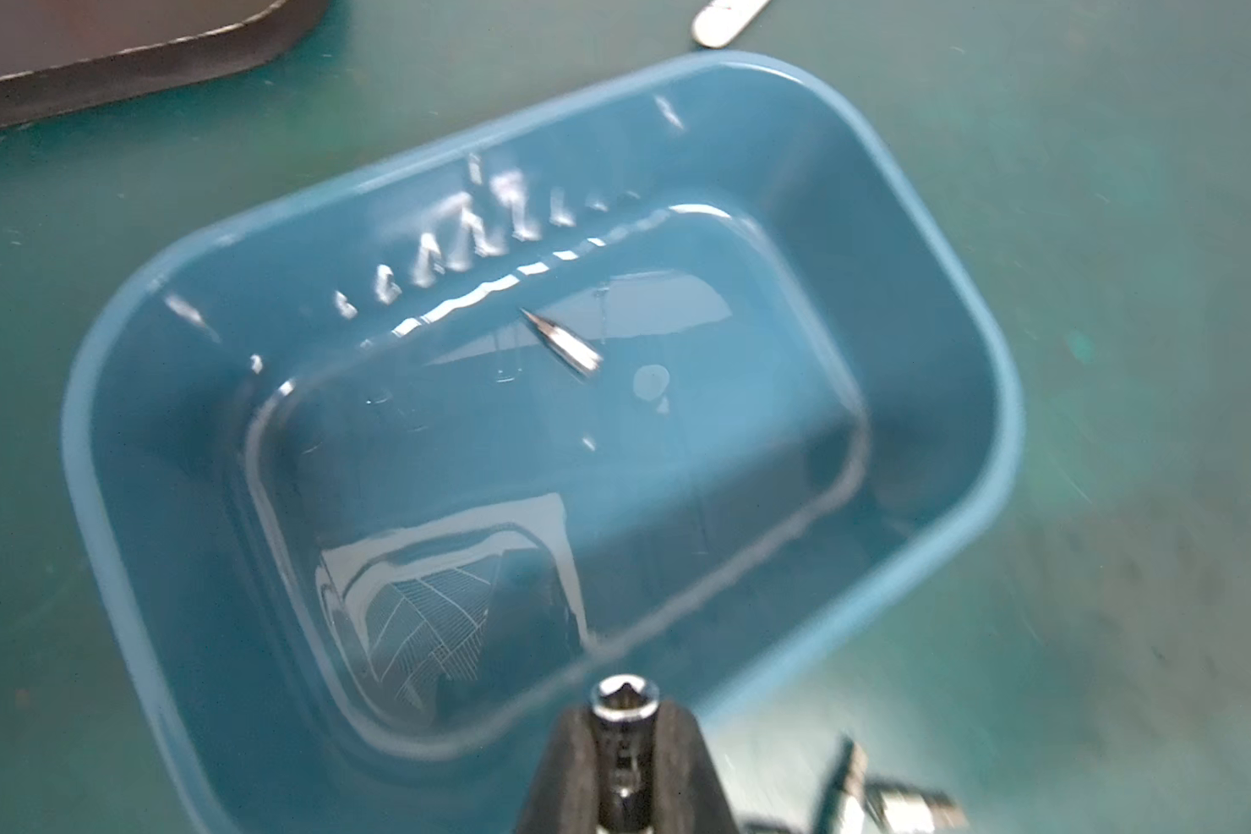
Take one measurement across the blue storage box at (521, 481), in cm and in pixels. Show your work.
Real span ≈ 23.9 cm
Edges: (122, 651), (973, 290)
Apparent span = √((973 − 122)² + (651 − 290)²) = 924 px
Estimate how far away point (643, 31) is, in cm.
26.1
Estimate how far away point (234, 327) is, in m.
0.16
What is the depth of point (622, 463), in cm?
21.1
